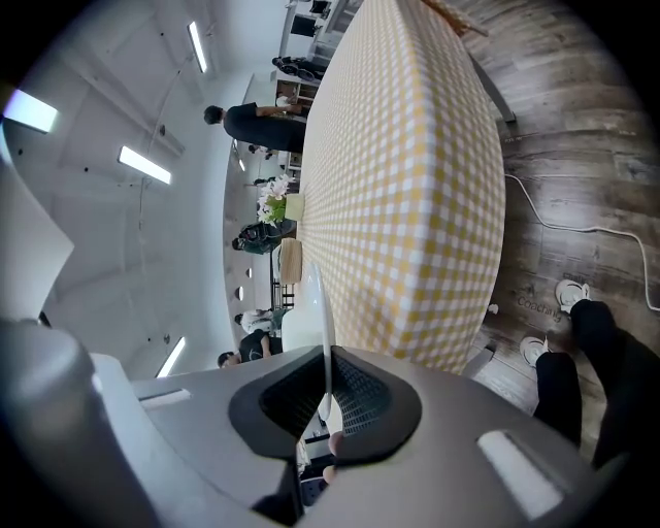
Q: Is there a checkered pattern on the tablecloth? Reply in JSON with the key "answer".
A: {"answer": "yes"}
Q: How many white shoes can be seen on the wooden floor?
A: There are two white shoes on the floor.
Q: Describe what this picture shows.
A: A sideways fisheye view from a grey gripper shows a table with a yellow and white checkered cloth in a bright room, with several people and some flowers in the background and a white cable on the wood-look floor.
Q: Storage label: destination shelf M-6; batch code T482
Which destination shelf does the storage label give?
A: The destination shelf is M-6.
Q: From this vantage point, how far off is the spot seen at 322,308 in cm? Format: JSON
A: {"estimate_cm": 11}
